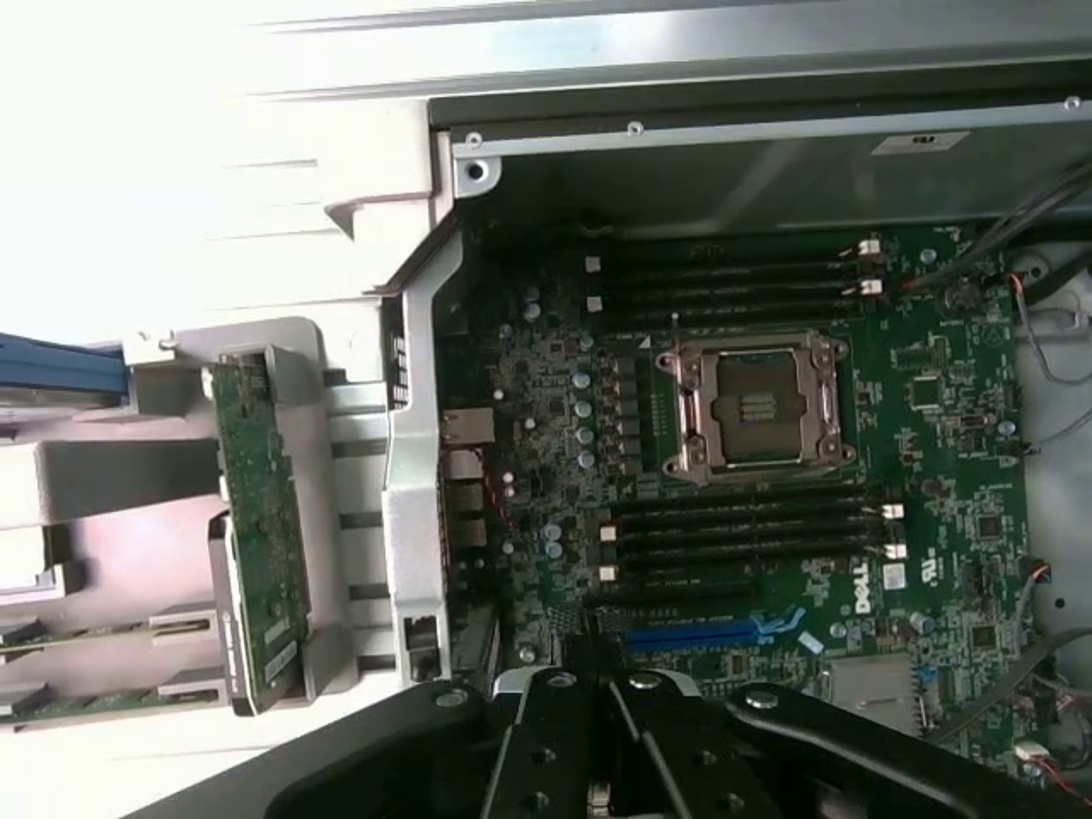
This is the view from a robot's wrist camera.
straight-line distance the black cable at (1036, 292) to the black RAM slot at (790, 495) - 0.18m
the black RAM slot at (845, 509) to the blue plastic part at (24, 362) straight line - 0.38m
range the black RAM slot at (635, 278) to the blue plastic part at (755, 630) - 0.20m
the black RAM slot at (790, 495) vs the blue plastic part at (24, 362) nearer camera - the blue plastic part
